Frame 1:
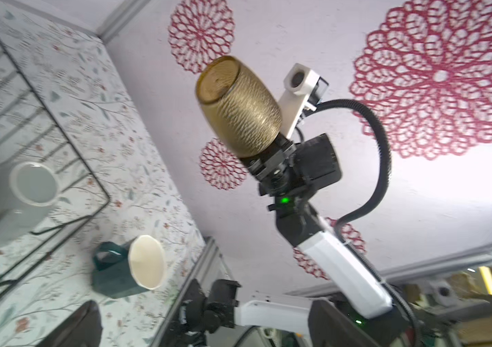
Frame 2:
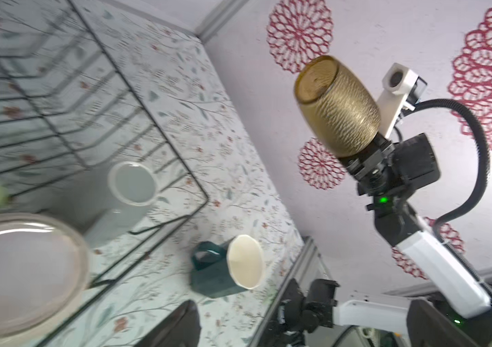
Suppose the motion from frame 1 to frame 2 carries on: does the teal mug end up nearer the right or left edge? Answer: Right
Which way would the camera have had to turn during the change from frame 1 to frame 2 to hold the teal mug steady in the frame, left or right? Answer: Right
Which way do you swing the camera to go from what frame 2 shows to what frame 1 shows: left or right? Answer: Right
